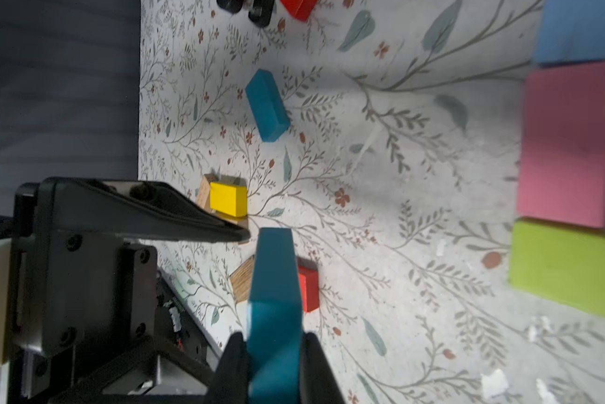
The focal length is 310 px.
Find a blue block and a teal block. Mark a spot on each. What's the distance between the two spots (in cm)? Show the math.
Blue block: at (270, 115), depth: about 28.4 cm
Teal block: at (273, 301), depth: about 8.1 cm
Difference across the image: about 7.9 cm
Depth difference = 28.4 - 8.1 = 20.3 cm
Straight-line distance = sqrt(difference across the image^2 + depth difference^2) = sqrt(7.9^2 + 20.3^2) = 21.8 cm
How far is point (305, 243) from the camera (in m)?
0.275
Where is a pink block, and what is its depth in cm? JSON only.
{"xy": [570, 105], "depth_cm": 12.7}
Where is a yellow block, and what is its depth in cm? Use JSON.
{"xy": [227, 195], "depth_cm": 35.0}
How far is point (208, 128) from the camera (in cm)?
41.2
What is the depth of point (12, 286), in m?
0.137
